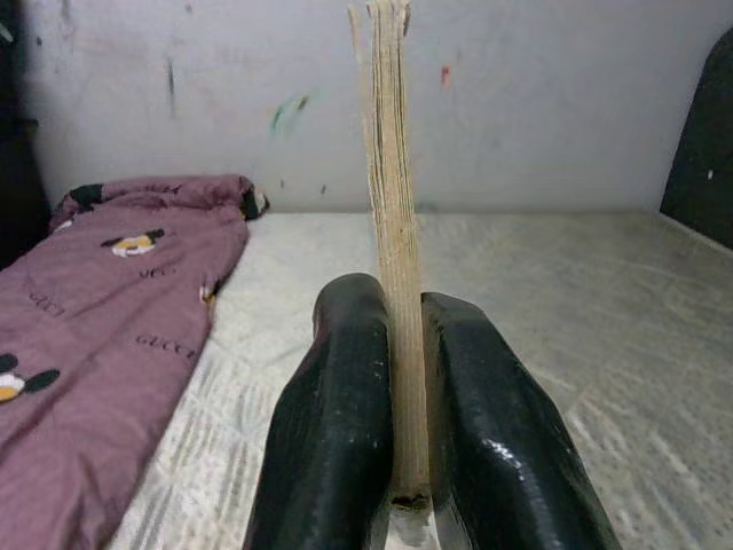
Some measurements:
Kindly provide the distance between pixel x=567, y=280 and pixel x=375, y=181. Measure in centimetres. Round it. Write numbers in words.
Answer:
one hundred two centimetres
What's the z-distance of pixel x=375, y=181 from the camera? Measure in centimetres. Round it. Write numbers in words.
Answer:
eleven centimetres
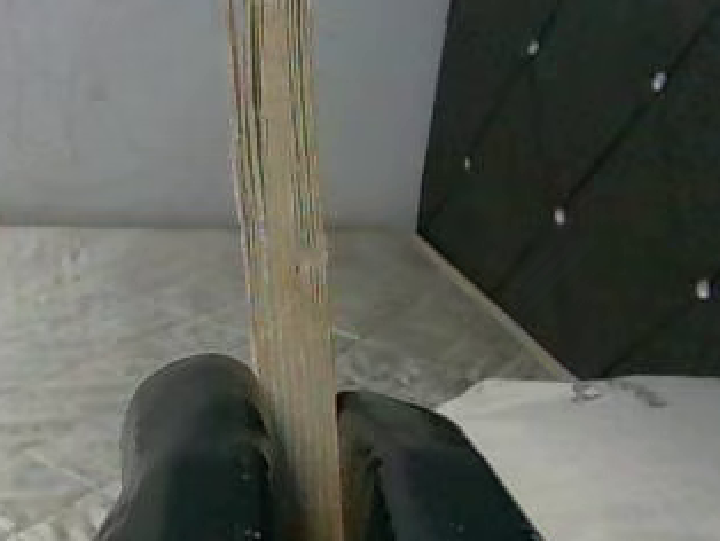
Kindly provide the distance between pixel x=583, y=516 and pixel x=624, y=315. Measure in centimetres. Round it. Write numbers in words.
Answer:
forty-five centimetres
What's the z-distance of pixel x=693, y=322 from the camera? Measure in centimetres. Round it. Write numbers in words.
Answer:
ninety-eight centimetres
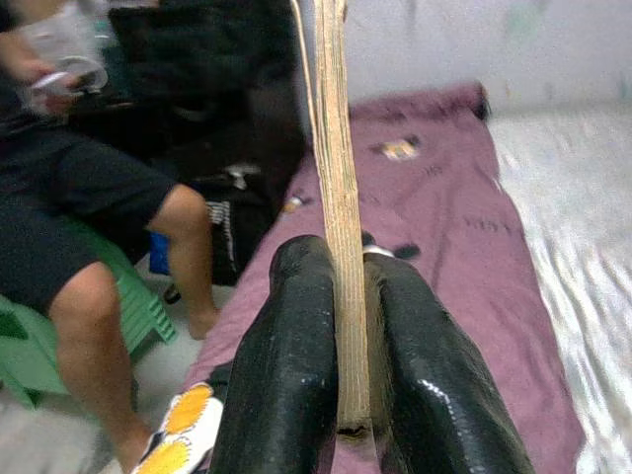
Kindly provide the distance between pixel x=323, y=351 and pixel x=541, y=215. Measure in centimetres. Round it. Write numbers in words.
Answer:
eighty-four centimetres
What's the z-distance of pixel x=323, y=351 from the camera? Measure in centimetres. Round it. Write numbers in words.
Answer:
six centimetres
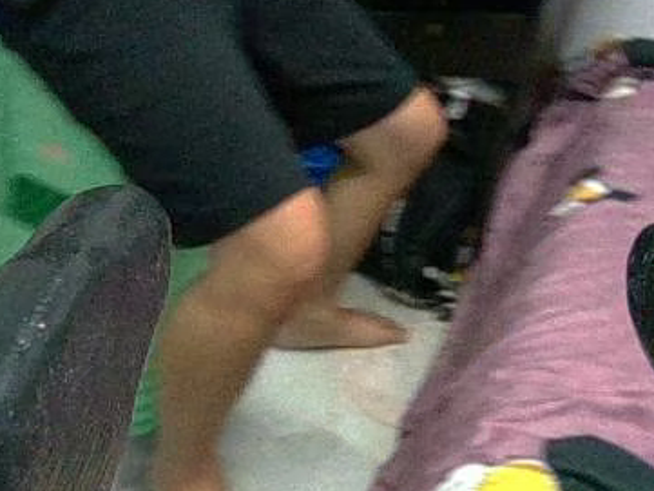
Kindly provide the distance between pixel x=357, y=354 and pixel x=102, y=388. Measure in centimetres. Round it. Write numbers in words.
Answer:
one hundred twenty-one centimetres
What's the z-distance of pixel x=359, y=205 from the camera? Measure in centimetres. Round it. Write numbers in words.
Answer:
one hundred five centimetres
